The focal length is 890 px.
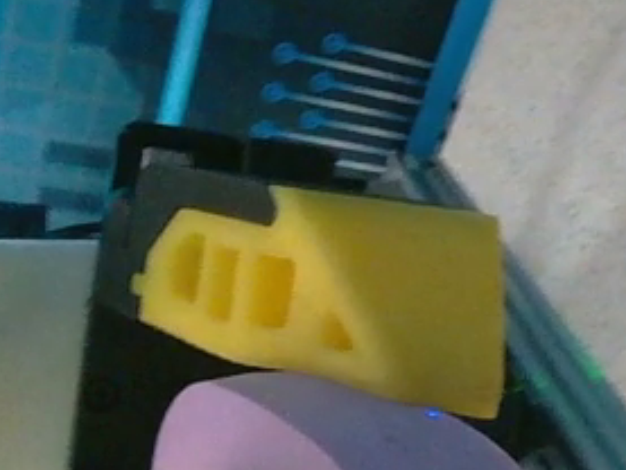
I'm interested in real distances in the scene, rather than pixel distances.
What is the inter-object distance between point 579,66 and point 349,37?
255 millimetres

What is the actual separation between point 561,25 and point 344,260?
52.6 centimetres

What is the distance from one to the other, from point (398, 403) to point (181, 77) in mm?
681

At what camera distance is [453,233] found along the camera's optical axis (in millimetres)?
117

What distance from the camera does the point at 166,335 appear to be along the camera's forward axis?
0.17m

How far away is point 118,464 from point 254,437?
80 millimetres

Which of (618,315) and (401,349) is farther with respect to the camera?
(618,315)

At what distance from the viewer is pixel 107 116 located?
2.491ft

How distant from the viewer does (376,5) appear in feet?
2.47

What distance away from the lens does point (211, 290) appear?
13.3 cm

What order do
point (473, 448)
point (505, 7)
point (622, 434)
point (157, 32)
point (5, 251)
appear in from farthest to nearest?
point (157, 32) → point (505, 7) → point (622, 434) → point (5, 251) → point (473, 448)

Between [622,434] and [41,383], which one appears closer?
[41,383]

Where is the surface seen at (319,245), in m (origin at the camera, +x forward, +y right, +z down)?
(0.114, 0.001, 0.001)

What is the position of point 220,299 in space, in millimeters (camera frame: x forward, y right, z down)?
(132, -13, 9)

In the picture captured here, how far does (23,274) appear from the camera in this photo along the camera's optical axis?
17.9cm

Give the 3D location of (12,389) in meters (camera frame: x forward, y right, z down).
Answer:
(0.178, -0.056, 0.029)

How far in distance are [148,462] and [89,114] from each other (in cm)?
62.1

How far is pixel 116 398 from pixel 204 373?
1.6 cm

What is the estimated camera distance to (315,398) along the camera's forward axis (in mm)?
98

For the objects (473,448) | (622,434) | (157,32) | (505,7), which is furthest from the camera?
(157,32)

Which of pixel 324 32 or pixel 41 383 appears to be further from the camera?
pixel 324 32

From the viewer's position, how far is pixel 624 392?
483mm

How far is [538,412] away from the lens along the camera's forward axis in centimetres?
55.8
